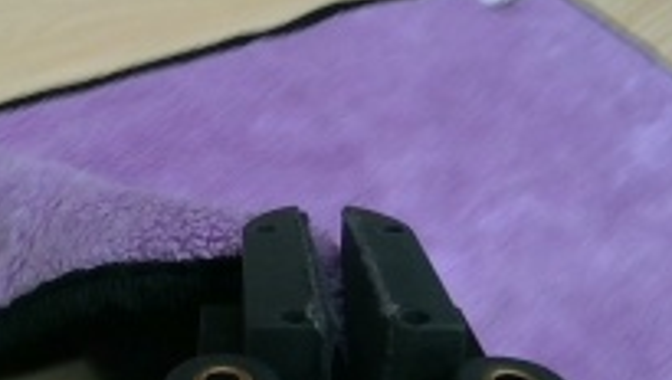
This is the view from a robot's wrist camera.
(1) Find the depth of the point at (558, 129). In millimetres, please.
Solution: 300 millimetres.
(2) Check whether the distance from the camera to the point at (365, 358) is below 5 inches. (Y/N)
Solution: Y.
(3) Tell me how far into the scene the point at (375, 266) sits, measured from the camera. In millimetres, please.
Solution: 93 millimetres.
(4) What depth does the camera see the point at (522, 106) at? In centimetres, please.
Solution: 30.4 centimetres.
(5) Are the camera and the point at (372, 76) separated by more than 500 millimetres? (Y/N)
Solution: N.
